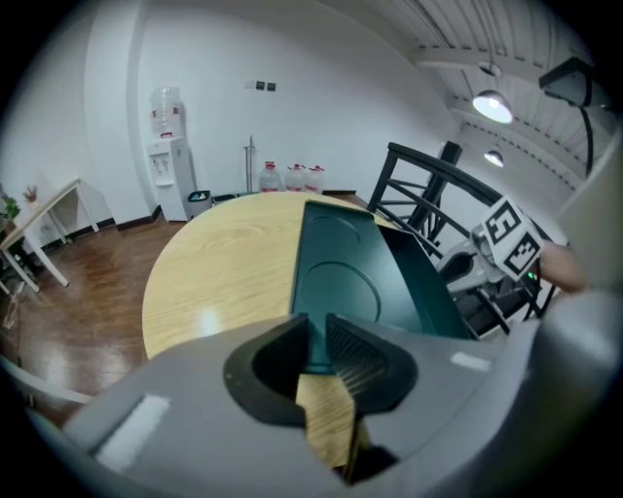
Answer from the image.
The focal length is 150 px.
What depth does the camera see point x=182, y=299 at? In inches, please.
It's 6.4 in away.
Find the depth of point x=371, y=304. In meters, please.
Depth: 0.131 m.
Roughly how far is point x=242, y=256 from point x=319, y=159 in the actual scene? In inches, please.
Around 76.3 in.
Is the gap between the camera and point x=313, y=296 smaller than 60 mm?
No.
